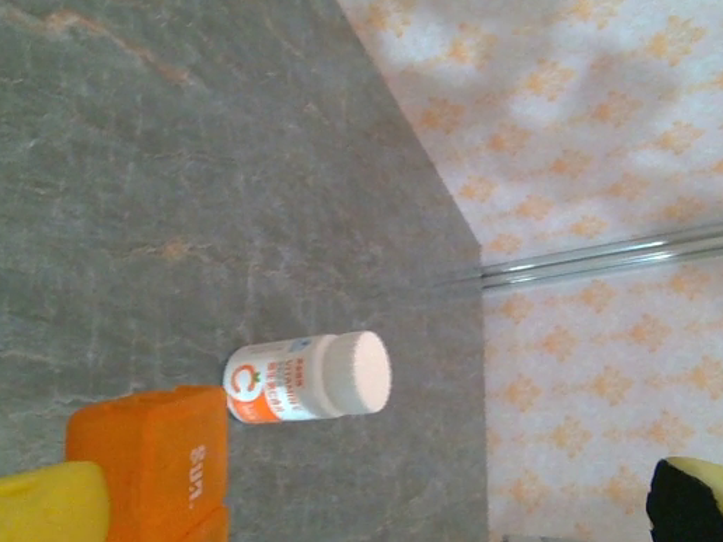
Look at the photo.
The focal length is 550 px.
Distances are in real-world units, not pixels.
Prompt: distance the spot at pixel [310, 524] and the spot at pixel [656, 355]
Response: 0.596 m

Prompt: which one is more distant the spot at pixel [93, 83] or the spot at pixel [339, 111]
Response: the spot at pixel [339, 111]

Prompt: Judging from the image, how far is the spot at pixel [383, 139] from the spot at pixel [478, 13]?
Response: 0.152 m

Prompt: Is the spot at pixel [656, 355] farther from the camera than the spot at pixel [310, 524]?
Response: yep

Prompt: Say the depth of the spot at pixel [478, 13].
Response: 0.543 m

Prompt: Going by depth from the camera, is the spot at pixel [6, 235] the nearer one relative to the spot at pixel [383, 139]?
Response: yep

